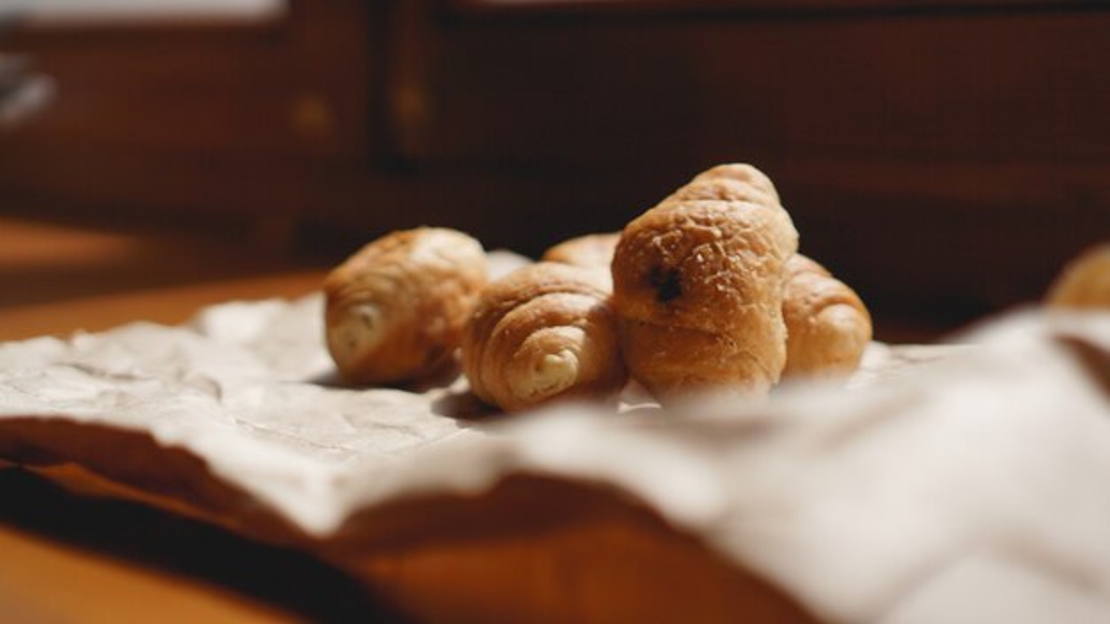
The baked pastry at pixel [706, 286] is roughly 0.056 meters across.
